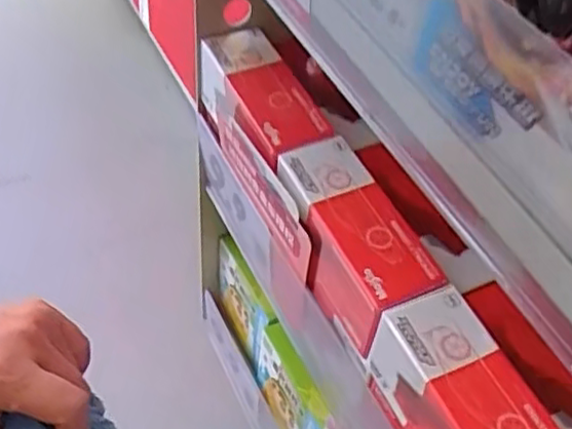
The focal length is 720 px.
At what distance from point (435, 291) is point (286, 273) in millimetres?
89

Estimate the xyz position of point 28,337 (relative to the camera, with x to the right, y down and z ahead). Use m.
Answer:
(-0.124, 0.059, 0.348)

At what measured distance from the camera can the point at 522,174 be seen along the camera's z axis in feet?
0.572

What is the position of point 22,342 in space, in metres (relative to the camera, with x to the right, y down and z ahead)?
(-0.126, 0.061, 0.344)

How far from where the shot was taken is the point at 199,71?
0.378 m

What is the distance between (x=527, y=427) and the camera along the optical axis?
24.3 cm

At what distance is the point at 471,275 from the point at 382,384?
60 millimetres

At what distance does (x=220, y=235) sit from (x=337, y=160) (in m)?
0.188

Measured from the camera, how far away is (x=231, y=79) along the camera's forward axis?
346 mm

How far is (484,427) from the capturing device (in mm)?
244

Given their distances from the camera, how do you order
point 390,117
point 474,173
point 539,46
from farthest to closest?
1. point 390,117
2. point 474,173
3. point 539,46

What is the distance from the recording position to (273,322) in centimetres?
44.6

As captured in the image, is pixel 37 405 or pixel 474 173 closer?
pixel 474 173

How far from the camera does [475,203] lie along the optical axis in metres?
0.192

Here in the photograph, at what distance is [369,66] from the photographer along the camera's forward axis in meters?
0.225

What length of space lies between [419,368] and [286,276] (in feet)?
0.344

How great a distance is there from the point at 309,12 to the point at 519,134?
0.335 ft

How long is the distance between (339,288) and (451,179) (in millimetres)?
112

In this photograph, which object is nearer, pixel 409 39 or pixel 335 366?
pixel 409 39

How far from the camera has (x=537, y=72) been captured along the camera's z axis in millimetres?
158

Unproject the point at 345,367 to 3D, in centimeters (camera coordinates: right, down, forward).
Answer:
(2.6, 6.8, 32.0)

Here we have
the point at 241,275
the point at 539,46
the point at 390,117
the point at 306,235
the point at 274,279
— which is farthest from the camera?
the point at 241,275
